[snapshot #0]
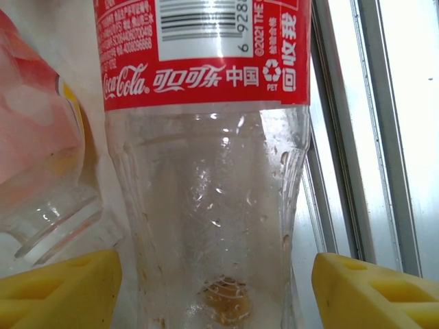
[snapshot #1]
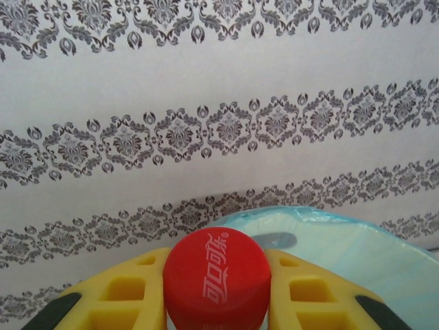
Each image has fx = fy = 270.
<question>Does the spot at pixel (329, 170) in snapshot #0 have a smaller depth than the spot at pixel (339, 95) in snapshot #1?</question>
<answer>yes</answer>
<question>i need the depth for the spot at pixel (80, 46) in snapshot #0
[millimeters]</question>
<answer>119 millimetres</answer>
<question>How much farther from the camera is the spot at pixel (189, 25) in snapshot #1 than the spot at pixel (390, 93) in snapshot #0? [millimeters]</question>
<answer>143 millimetres</answer>
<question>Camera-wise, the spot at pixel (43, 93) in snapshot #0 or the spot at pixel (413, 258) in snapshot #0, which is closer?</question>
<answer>the spot at pixel (43, 93) in snapshot #0</answer>
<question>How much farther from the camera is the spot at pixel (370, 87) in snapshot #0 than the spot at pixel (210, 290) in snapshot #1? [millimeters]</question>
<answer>43 millimetres</answer>
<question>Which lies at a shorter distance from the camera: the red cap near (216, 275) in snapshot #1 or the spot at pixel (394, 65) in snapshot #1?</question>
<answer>the red cap near (216, 275) in snapshot #1</answer>
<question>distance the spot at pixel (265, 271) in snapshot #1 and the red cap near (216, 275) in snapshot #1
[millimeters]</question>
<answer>13 millimetres</answer>
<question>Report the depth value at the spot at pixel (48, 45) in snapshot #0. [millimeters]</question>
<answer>121 millimetres</answer>
